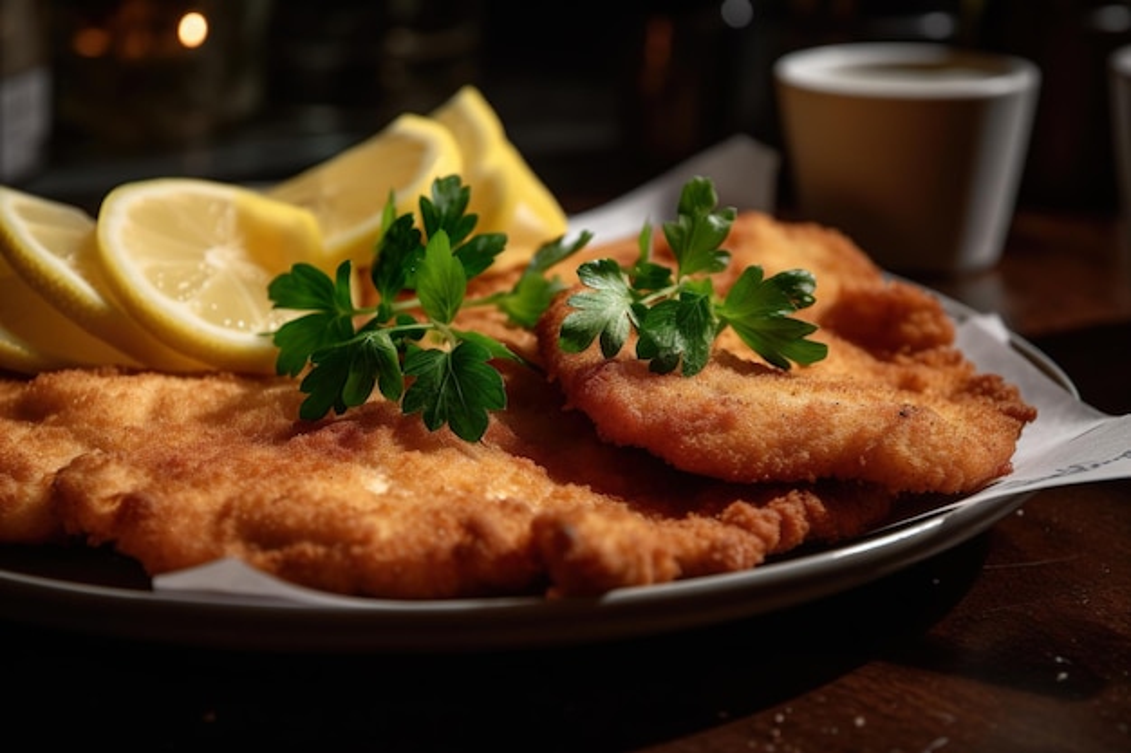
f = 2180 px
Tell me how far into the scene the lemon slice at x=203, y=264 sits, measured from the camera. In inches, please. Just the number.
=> 23.0
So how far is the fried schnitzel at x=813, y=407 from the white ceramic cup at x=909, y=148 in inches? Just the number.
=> 11.2
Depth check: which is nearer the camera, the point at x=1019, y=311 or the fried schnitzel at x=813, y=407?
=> fried schnitzel at x=813, y=407
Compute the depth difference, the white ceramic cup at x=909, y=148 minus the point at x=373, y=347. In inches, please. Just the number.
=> 9.9
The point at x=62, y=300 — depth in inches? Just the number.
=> 21.7
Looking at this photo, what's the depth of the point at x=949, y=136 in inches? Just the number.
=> 29.6
